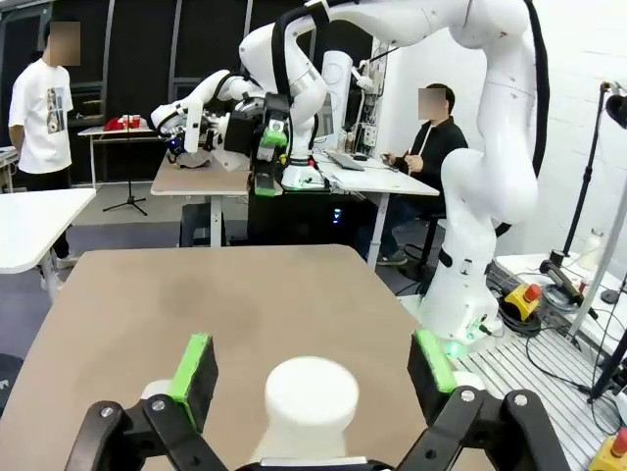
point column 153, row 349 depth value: 17 inches
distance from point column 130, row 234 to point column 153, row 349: 104 inches
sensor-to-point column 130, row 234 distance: 106 inches
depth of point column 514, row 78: 20 inches
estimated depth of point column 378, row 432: 14 inches
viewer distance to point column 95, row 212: 120 inches
